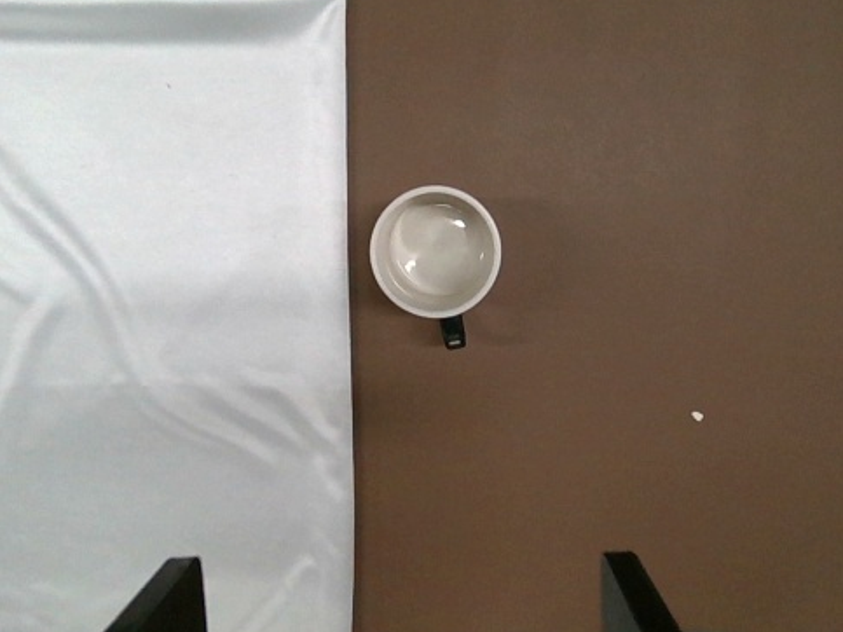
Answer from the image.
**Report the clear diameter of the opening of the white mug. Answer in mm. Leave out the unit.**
88

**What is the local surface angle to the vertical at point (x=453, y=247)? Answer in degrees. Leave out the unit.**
88

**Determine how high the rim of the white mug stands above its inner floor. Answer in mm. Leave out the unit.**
71

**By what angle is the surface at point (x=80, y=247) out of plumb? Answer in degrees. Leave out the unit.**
89

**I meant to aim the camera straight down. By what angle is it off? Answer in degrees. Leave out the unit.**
10

